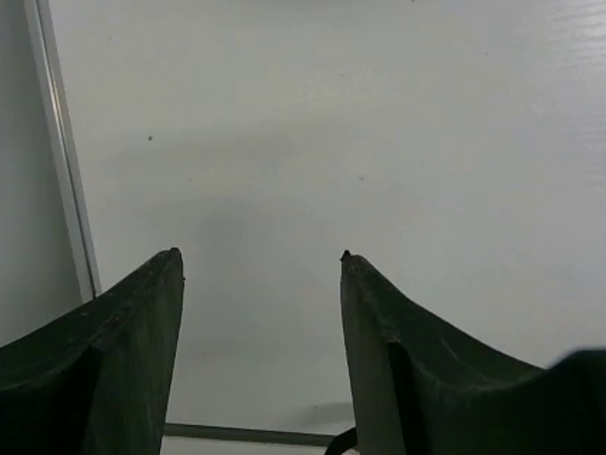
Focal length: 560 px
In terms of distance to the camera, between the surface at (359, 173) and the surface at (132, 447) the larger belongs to the surface at (359, 173).
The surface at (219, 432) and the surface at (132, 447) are 26 centimeters apart.
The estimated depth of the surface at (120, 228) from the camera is 33 centimeters.
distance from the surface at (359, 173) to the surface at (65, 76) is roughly 18 centimeters
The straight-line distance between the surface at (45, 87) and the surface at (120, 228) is 10 centimeters.
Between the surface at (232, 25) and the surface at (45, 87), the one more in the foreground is the surface at (232, 25).
